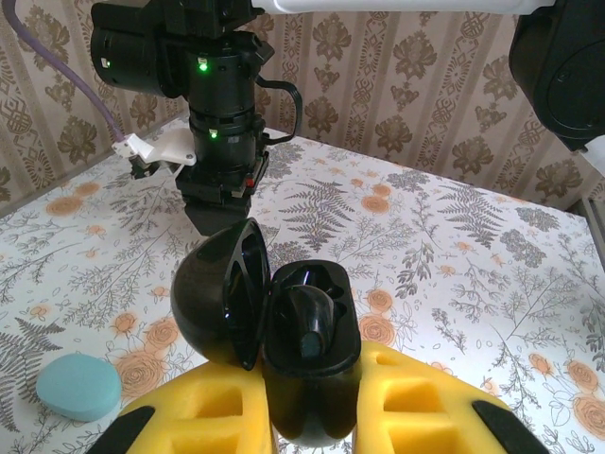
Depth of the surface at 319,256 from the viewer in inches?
17
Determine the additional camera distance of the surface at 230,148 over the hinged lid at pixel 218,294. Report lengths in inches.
10
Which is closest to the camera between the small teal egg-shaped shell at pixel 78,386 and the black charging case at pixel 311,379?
black charging case
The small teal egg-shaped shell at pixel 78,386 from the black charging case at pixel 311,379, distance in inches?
11
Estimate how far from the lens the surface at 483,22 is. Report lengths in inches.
21
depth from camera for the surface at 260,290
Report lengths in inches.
4
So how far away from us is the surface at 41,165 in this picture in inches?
20
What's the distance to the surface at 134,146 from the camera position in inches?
13
